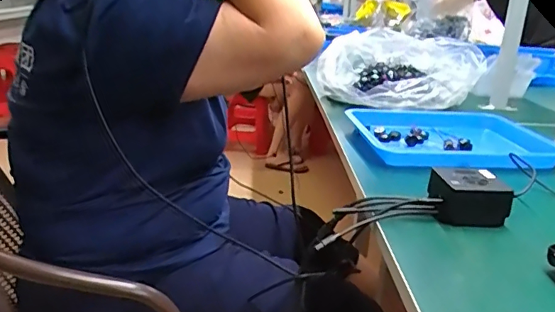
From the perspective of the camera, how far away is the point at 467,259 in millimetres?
512

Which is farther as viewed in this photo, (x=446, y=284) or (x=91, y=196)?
(x=91, y=196)

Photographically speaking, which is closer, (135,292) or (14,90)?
(135,292)

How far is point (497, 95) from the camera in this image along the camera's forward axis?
1.21 meters

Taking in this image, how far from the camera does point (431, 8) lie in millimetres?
2039

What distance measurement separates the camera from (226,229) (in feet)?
3.04

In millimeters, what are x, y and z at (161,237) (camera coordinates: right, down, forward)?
(-184, 130, 777)

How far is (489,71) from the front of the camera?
1.30 metres

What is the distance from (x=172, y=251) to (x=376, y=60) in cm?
72.4

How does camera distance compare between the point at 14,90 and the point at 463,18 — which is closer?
the point at 14,90

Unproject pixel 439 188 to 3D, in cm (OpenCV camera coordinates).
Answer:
(20.1, 4.0, 60.6)

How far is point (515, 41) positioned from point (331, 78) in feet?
1.45

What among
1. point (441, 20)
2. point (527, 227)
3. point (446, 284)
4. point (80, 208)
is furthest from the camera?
point (441, 20)

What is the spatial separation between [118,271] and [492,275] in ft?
1.75

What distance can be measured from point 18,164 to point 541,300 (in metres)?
0.75

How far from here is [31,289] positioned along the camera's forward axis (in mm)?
784

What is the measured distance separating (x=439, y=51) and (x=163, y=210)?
30.93 inches

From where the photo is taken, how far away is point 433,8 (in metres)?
2.09

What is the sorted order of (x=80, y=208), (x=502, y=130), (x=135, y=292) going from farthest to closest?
(x=502, y=130)
(x=80, y=208)
(x=135, y=292)

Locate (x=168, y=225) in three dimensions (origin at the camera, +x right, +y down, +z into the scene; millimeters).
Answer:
(-174, 111, 782)

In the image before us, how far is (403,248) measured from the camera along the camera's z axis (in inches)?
20.75

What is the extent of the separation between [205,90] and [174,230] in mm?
248

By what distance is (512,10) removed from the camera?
1.17 m
